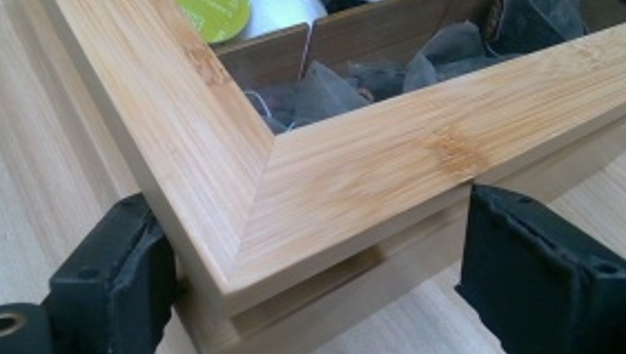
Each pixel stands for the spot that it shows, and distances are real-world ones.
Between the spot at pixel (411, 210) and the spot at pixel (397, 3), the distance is 4.5 in.
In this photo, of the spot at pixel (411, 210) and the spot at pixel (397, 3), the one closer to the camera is the spot at pixel (411, 210).
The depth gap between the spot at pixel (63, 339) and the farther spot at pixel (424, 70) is 3.8 in.
